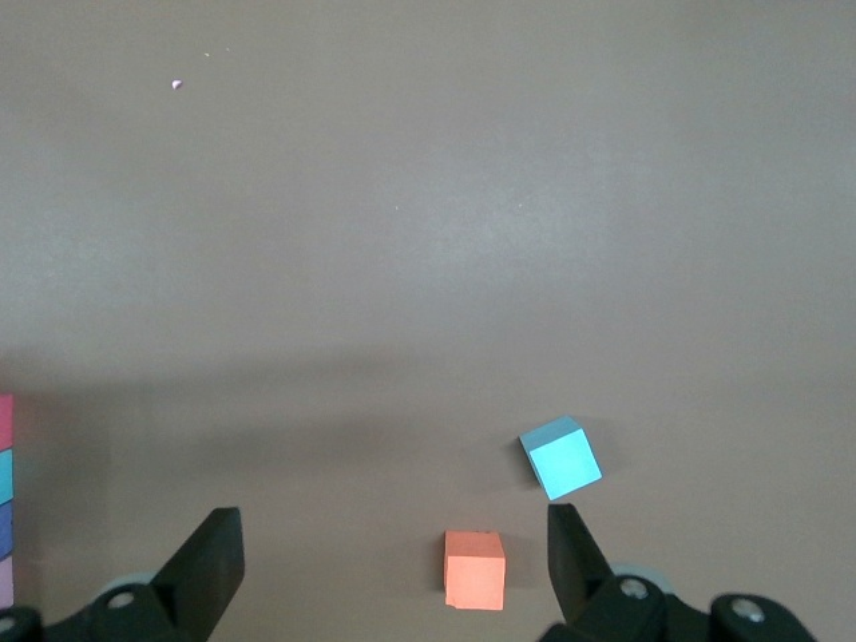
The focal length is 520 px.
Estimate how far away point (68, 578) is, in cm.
59.7
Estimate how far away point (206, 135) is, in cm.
56.1
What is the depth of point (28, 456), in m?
0.584
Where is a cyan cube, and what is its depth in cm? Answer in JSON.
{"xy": [557, 447], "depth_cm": 54.2}
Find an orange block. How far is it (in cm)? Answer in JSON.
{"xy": [474, 567], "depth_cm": 55.4}
